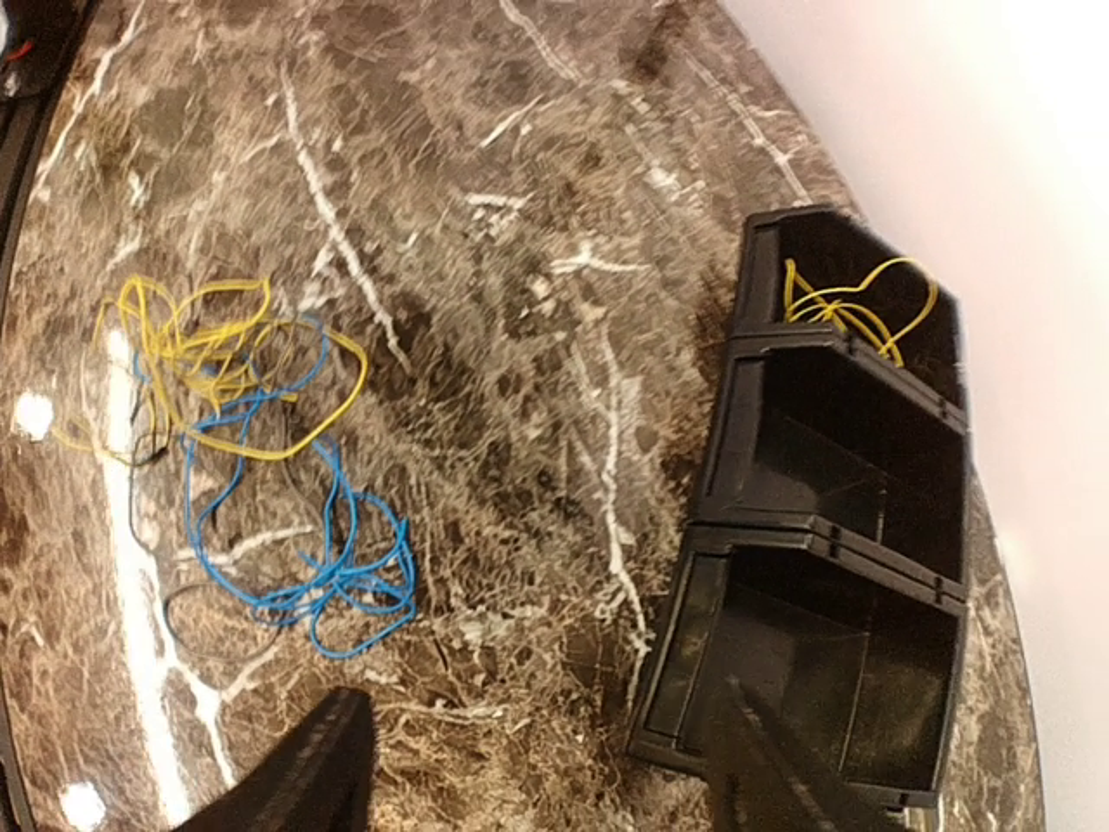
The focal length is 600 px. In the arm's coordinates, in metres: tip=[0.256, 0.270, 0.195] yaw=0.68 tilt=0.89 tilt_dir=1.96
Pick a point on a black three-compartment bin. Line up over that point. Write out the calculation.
Black three-compartment bin: at (818, 590)
Where the gripper would land: (411, 673)
Error right in the picture ~ 0.206 m
Error up in the picture ~ 0.035 m
Picture right, in the arm's axes = (cos(yaw), sin(yaw)) = (cos(0.68), sin(0.68)) = (0.778, 0.629)
Picture up, in the arm's axes = (-sin(yaw), cos(yaw)) = (-0.629, 0.778)
Move = error right * picture right + error up * picture up = 0.206 * (0.778, 0.629) + 0.035 * (-0.629, 0.778) = (0.138, 0.157) m
Goal = tip + move = (0.256, 0.270) + (0.138, 0.157) = (0.394, 0.427) m
Distance to move = sqrt(0.138**2 + 0.157**2) = 0.209 m
Lined up before the move (within 0.02 m)? 0.209 >= 0.02, so no
